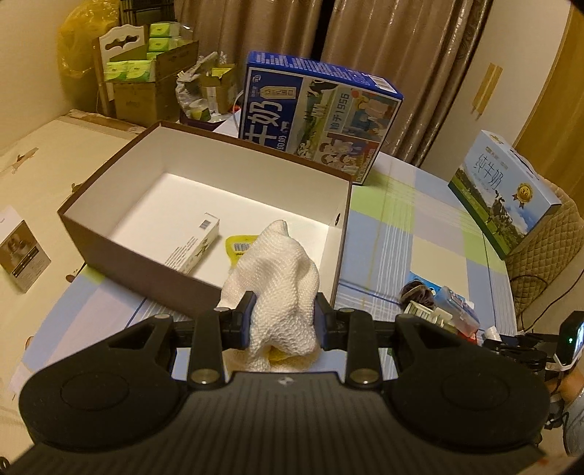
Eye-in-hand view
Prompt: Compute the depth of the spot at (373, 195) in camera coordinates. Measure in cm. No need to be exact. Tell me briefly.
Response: Depth: 57 cm.

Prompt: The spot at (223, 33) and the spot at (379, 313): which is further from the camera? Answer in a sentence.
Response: The spot at (223, 33), it's more distant.

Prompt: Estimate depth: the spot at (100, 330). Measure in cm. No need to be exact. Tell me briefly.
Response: 28 cm or so.

